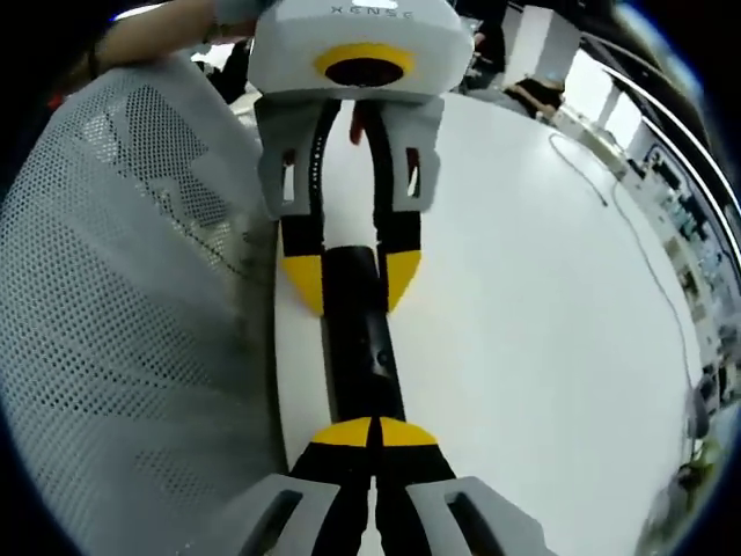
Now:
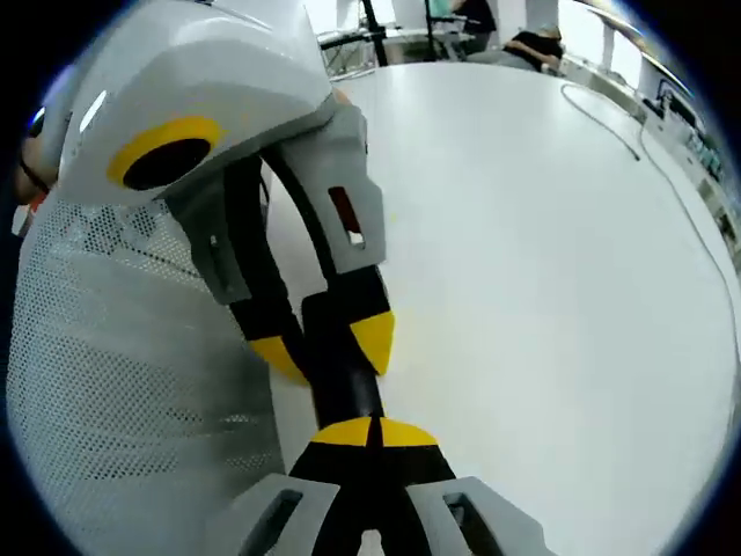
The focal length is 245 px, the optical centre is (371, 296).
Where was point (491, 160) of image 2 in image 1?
[481, 180]
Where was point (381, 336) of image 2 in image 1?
[406, 272]
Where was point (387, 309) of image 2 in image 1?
[417, 249]
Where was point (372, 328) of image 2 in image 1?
[402, 263]
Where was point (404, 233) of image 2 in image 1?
hidden
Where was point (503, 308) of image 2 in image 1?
[485, 284]
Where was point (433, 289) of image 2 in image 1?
[432, 260]
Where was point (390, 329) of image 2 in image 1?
[414, 268]
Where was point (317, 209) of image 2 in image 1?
[394, 158]
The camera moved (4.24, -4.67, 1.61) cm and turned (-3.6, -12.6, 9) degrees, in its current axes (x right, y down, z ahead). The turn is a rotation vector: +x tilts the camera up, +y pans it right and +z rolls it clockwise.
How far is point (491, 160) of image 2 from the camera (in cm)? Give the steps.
Match in image 1: (481, 180)
Lens distortion: too large to triangulate
Estimated depth ≈ 20.3 cm
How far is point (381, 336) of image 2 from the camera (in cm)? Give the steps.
Match in image 1: (406, 272)
Lens distortion: small
Corrected for the turn = (406, 272) rotated by (3.6, 12.6, -9) degrees = (458, 245)
Shift in y = 245 − 336 = -91 px
Pixels from centre = 245 − 296 = -51 px
Depth = (focal length × move down − pixels from centre × move ahead) / shift = (245 × (-4.67) − (-51) × 1.61) / (-91) = (-1144.15 − (-82.11)) / (-91) = -1062.04 / (-91) = 11.7 cm
